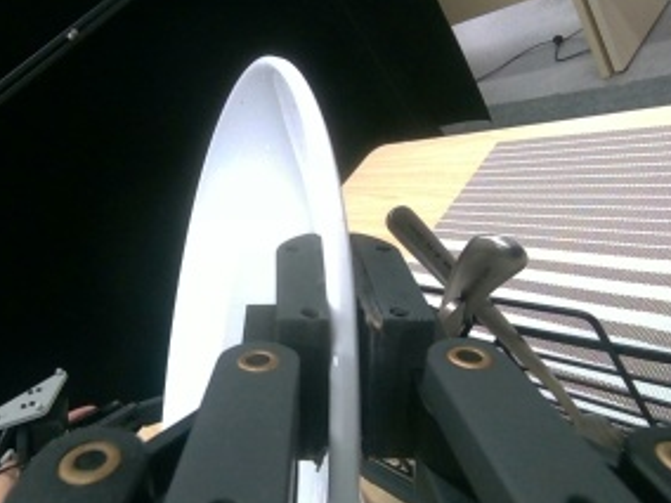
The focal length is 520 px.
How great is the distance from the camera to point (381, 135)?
5.830 feet

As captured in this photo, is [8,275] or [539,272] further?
[8,275]

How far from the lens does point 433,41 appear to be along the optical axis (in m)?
1.58

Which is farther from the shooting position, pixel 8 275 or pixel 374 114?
pixel 374 114

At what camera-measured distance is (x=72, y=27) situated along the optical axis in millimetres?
1135

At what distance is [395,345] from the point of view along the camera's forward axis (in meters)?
0.08

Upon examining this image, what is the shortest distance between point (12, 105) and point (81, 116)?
0.15 metres

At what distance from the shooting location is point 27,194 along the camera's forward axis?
1.12 m

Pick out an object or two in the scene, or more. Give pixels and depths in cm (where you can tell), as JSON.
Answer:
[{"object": "plate", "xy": [258, 239]}, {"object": "spoon", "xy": [476, 270], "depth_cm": 17.8}]

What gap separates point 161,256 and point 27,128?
1.481 feet

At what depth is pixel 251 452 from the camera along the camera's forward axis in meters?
0.05

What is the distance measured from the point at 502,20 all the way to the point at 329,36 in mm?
1326

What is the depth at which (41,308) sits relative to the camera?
1.16m

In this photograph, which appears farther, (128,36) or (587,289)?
(128,36)

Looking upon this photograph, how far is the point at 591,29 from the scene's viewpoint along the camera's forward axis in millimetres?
1620

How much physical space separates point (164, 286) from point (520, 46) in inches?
70.13

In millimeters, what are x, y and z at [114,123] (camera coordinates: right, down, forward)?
(-557, -322, 1237)

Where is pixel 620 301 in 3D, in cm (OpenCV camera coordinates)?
(19.1, 3.3, 36.7)
